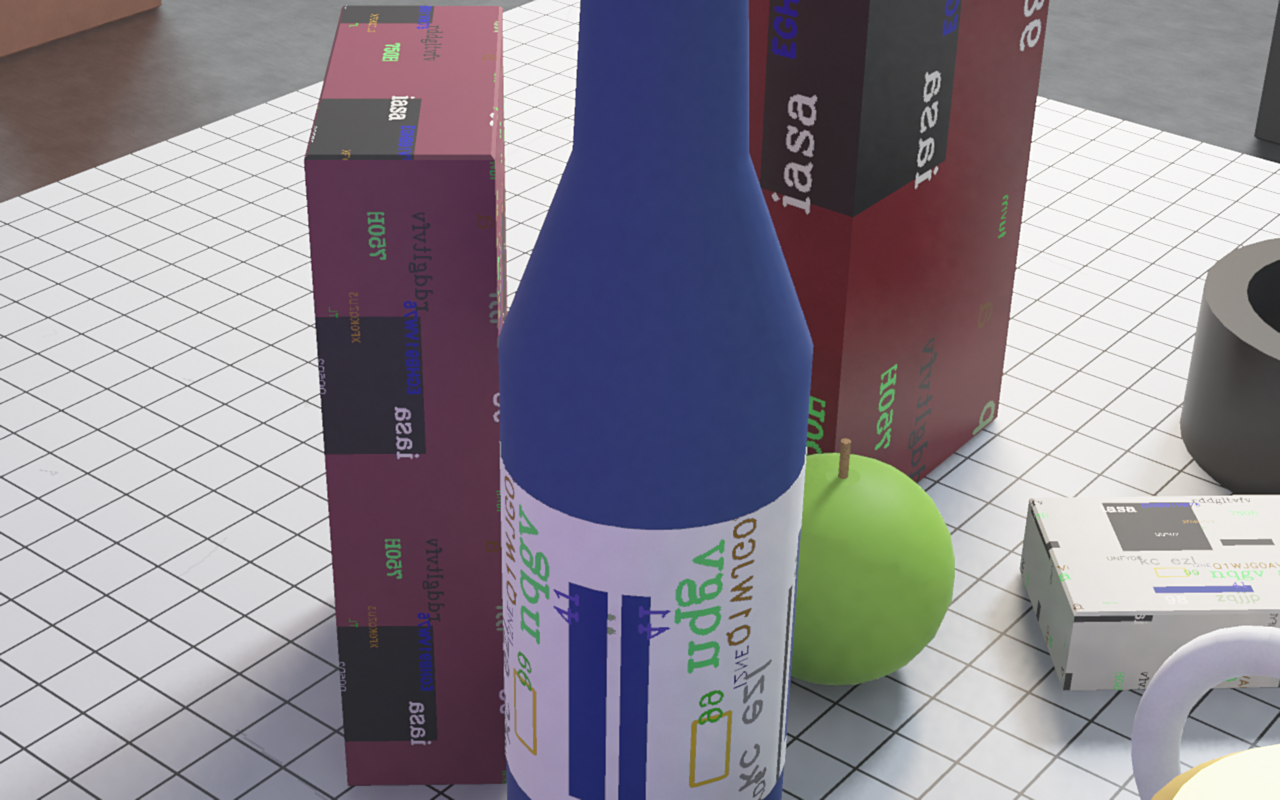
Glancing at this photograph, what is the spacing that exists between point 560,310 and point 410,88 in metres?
0.091

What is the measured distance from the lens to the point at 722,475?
37.1 cm

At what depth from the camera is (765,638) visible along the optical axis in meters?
0.398

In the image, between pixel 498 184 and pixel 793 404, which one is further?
pixel 498 184

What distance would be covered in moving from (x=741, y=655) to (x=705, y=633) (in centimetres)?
1.2

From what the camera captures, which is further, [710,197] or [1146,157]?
[1146,157]

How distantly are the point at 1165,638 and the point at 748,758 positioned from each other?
0.149 m

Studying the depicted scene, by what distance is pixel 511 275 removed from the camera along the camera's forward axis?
2.348 feet

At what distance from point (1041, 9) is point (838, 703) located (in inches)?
7.94

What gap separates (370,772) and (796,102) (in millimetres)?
195

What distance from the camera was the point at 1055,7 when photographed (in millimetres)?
3209

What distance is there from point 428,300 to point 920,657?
0.184 m

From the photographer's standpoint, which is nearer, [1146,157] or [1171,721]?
[1171,721]

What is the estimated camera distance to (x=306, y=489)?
0.594 metres

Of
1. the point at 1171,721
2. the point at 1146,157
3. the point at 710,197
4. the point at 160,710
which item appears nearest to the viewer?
the point at 710,197

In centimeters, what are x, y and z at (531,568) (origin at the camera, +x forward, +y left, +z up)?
(39.1, 2.1, -3.2)

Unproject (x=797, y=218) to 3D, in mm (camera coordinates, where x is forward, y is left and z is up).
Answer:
(526, -41, 47)

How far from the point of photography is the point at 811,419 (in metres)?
0.550

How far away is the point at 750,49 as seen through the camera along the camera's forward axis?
51.3cm

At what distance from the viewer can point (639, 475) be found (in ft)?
1.206

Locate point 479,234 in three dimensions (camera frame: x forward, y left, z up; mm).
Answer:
(411, 32, 33)

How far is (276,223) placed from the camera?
74.9cm

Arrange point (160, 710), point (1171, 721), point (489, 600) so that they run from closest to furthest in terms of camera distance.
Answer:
point (1171, 721) < point (489, 600) < point (160, 710)
